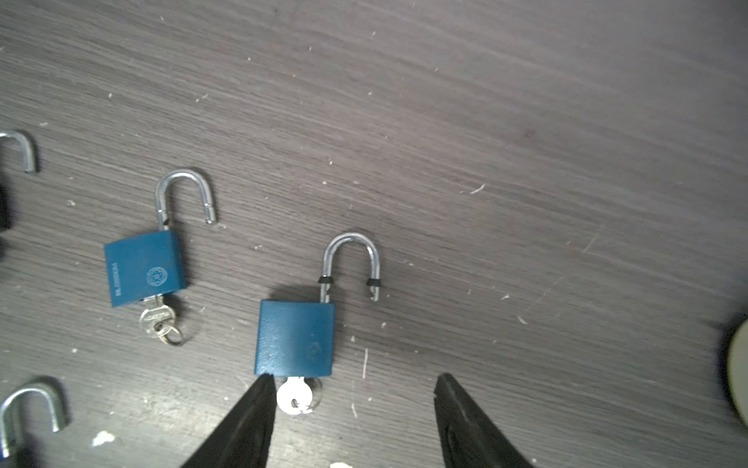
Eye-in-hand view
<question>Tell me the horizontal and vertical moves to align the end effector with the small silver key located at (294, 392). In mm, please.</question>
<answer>Translate 36 mm left and 63 mm down.</answer>
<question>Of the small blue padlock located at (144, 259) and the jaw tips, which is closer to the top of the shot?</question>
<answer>The small blue padlock located at (144, 259) is nearer the top of the shot than the jaw tips.</answer>
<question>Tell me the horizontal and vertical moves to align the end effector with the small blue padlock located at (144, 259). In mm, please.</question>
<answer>Translate 121 mm left and 9 mm up.</answer>
